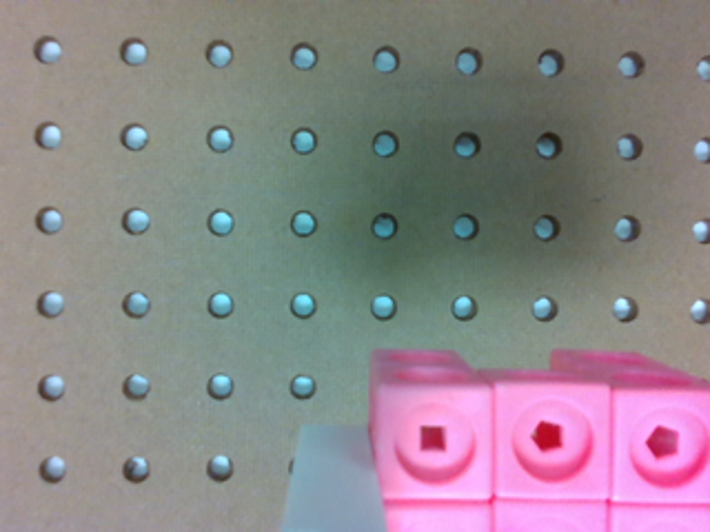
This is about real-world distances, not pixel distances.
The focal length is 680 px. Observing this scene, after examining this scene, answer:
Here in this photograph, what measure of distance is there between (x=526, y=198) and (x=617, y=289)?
4.1 cm

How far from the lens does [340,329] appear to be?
21.3cm

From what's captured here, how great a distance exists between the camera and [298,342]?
0.696ft

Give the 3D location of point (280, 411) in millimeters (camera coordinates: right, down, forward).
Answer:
(-24, 46, 213)

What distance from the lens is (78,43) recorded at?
205mm

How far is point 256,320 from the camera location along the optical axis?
8.31 inches

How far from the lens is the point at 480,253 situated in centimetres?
21.4

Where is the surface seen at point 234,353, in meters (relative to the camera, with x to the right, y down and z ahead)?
(-0.038, 0.028, 0.211)

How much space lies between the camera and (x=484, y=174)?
0.697 feet

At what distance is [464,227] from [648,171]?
0.197 feet

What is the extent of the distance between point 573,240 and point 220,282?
0.11m

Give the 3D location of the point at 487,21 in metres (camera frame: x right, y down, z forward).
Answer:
(0.040, -0.075, 0.211)

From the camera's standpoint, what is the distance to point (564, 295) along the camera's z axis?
216 mm

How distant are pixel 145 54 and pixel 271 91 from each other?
4.0 centimetres

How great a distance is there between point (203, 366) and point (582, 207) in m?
0.13

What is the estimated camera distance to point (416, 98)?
0.690 ft

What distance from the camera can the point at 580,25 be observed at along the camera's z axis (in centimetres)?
21.2
